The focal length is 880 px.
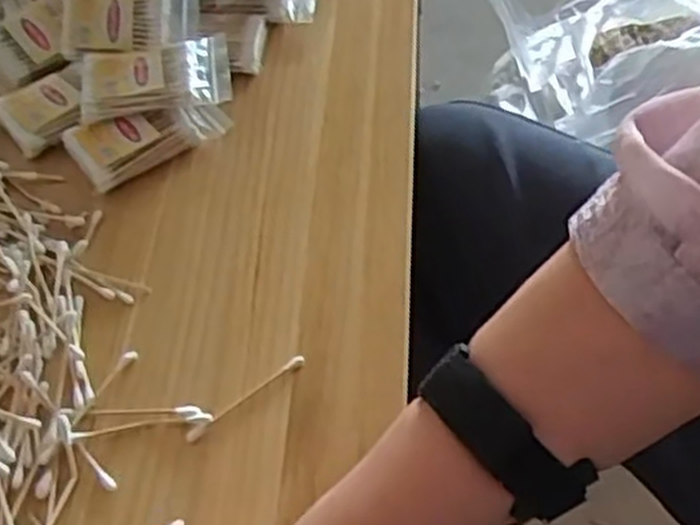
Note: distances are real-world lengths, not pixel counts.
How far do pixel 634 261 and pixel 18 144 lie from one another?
1.346ft

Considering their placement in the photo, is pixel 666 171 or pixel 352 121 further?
pixel 352 121

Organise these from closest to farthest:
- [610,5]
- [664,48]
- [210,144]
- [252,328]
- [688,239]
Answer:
[688,239] → [252,328] → [210,144] → [664,48] → [610,5]

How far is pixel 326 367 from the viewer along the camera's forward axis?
46.8 cm

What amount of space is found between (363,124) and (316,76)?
0.172ft

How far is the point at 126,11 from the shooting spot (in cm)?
58.5

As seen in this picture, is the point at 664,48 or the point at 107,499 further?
the point at 664,48

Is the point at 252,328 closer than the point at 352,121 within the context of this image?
Yes

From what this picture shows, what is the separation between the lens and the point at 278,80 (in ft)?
1.938

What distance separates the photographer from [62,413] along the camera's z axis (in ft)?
1.458

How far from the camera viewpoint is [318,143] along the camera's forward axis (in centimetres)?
56.2

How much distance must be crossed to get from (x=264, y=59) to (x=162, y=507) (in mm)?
316

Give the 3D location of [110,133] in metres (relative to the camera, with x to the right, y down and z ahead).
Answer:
(-0.151, -0.081, 0.553)

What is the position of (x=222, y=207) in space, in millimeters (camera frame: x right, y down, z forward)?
(-78, -34, 534)

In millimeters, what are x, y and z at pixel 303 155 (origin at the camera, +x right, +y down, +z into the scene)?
(-30, -68, 556)

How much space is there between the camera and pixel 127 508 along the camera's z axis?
421 mm

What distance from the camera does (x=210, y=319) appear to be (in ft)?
1.612

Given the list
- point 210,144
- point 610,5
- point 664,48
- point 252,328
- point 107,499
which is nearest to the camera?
point 107,499

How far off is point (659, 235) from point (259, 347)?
0.800ft

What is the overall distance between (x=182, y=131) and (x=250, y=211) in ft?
0.236

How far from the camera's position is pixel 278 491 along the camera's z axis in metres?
0.424

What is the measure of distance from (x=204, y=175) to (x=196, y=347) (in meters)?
0.122

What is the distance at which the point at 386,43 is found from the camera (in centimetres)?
63.3
